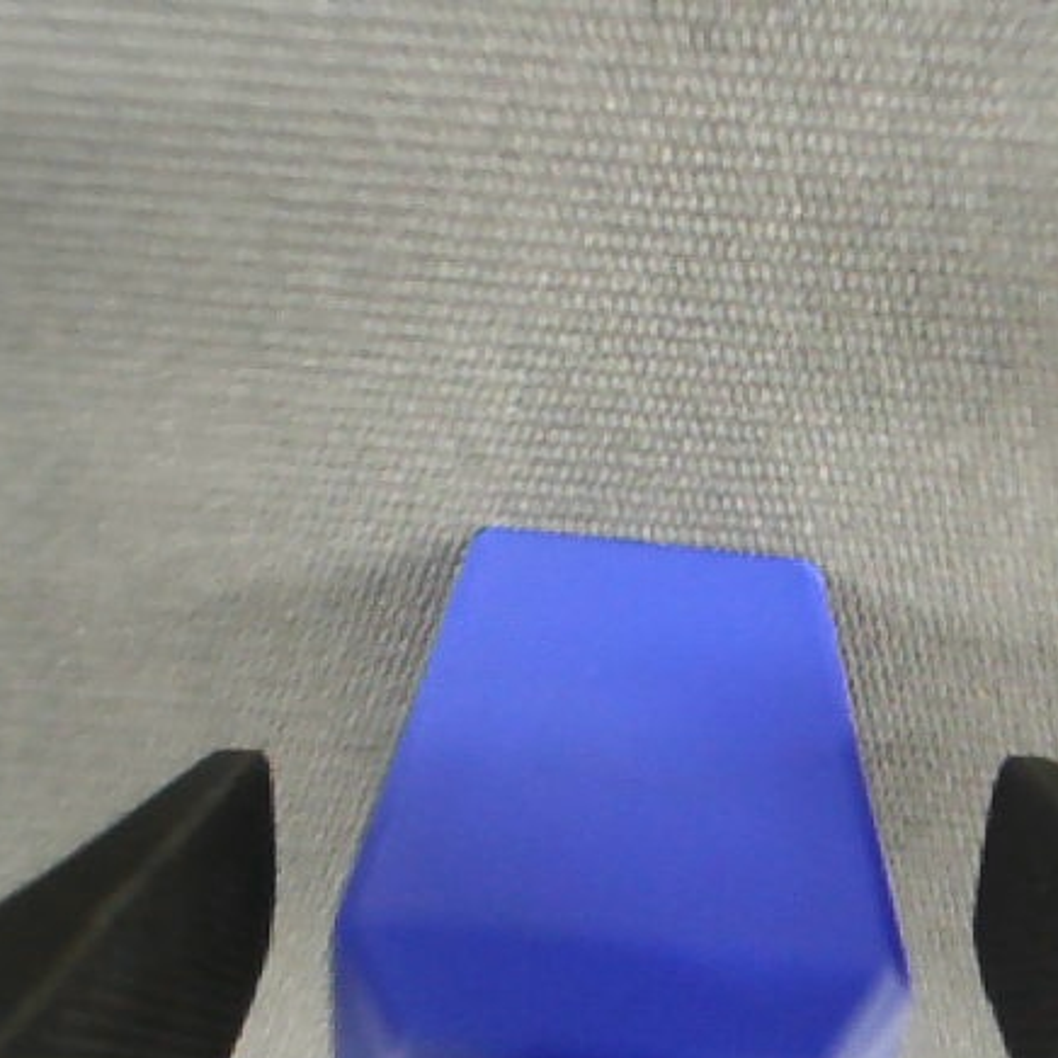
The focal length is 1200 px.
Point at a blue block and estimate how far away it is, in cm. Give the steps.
Pixel: (619, 947)
Edges: (365, 846), (877, 846)
Size in the image = 877 − 365 = 512 px
Real size ≈ 4.3 cm
Distance = focal length × real size / size in the image = 1200 × 4.3 / 512 = 10.1 cm
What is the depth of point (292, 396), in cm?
14.7
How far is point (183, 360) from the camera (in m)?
0.146
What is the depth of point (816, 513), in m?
0.148
